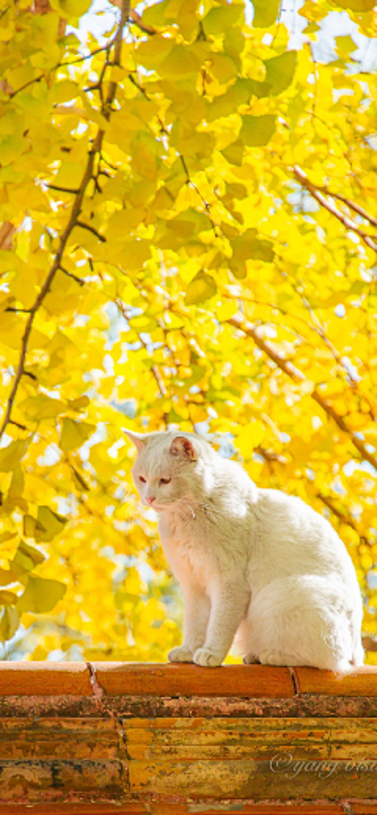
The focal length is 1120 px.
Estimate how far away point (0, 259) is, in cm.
149.8
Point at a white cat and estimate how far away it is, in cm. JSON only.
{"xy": [248, 562], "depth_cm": 163.9}
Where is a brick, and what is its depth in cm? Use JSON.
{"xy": [193, 680], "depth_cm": 145.1}
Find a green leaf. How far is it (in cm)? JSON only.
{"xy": [41, 595], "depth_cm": 143.8}
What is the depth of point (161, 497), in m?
1.651
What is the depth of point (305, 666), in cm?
152.4
